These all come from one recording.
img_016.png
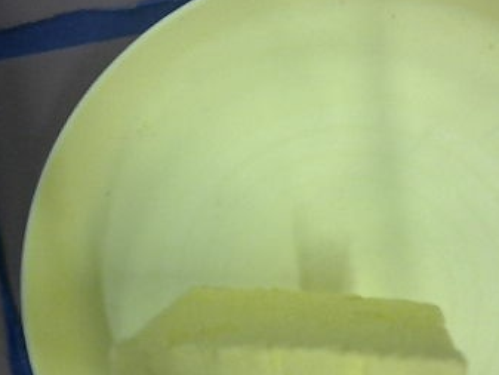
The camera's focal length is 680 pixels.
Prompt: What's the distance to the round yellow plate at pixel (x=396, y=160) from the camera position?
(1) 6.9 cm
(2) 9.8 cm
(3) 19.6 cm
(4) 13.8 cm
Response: 3

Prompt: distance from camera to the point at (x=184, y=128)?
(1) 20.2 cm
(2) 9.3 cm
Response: 1

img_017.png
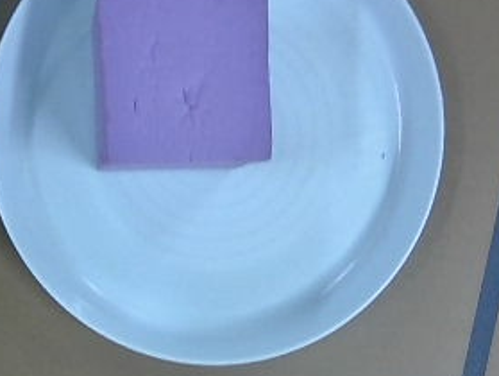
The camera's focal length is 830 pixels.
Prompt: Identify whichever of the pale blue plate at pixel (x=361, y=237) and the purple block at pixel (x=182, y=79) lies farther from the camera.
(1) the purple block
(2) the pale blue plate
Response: 2

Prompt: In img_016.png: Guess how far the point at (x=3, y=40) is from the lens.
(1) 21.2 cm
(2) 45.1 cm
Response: 1

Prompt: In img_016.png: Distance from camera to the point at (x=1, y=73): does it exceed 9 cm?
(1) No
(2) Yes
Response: 2

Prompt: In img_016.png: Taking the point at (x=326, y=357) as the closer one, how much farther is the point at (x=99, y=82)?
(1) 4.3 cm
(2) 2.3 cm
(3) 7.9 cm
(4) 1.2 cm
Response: 3

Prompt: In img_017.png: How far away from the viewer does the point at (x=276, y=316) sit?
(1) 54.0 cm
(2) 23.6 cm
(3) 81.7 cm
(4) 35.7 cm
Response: 4

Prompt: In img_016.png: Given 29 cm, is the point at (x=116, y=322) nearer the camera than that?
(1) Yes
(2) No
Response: 1

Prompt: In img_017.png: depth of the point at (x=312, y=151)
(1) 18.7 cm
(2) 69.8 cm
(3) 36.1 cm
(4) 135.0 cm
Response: 3

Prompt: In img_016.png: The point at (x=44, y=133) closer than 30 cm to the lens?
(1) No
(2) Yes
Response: 2

